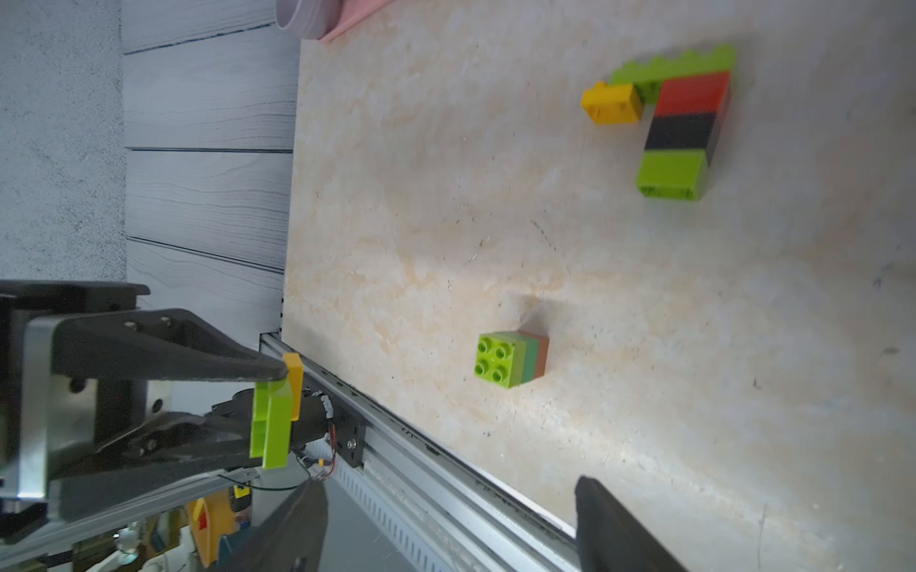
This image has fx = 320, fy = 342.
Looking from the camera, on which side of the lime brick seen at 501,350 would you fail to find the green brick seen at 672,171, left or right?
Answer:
left
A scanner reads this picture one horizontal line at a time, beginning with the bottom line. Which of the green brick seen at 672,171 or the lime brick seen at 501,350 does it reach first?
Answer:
the lime brick
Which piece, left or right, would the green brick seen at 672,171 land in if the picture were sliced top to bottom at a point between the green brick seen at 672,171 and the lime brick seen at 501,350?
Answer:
right
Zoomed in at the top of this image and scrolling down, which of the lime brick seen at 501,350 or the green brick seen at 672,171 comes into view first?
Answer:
the green brick
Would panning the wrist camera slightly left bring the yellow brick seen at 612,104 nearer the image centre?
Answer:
no
